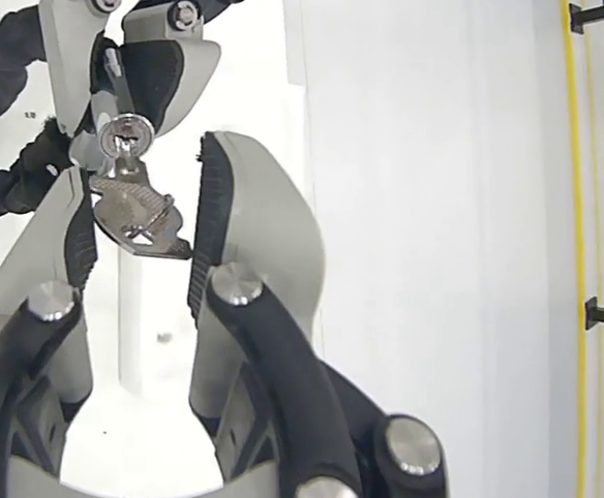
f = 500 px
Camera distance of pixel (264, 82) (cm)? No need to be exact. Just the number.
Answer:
51
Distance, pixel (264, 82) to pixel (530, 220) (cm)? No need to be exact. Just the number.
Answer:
224
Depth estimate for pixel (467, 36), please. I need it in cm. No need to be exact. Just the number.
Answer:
206
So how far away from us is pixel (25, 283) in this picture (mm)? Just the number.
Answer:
85
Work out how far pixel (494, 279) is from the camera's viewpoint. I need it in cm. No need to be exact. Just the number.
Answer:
230
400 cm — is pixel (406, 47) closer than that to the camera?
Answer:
Yes.
